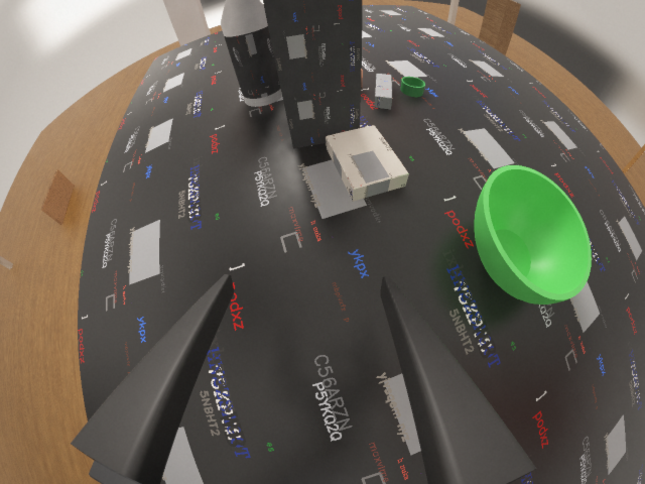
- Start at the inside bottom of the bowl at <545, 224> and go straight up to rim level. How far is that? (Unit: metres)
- about 0.061 m
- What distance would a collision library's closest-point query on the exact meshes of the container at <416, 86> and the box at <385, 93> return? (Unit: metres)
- about 0.016 m
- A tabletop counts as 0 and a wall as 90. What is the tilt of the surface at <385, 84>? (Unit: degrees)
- about 0°
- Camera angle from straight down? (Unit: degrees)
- about 27°
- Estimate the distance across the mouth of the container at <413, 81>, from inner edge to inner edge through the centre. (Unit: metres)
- about 0.033 m
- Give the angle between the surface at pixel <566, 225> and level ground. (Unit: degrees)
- about 78°
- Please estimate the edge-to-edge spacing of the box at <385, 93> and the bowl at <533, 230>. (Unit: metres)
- about 0.182 m
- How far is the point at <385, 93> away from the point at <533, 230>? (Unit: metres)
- about 0.255 m
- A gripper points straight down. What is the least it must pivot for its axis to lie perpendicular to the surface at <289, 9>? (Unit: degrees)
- about 90°
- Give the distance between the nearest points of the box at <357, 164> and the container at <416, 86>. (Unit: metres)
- about 0.126 m
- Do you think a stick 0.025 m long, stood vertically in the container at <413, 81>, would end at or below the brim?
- no
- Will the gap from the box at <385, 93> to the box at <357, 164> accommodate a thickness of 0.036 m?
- yes
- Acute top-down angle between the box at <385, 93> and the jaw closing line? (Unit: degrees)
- about 80°
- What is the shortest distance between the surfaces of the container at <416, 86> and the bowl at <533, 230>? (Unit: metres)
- about 0.207 m
